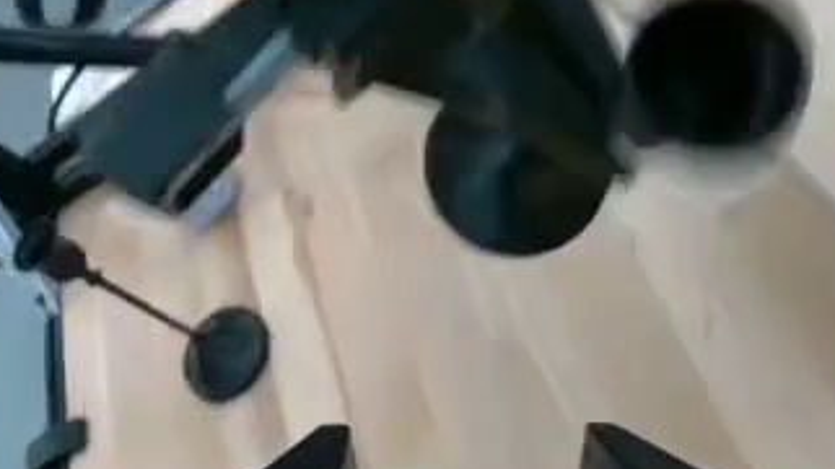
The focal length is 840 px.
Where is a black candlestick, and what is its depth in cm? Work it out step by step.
Position in the image: (229, 343)
Opposite edges: (16, 249), (264, 373)
Size in the image = √((264 − 16)² + (373 − 249)²) = 277 px
Physical size ≈ 17.3 cm
Distance = focal length × physical size ÷ size in the image = 840 × 17.3 ÷ 277 = 52.5 cm
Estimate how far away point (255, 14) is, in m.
0.18
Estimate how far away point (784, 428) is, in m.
0.38
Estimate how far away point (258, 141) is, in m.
0.65
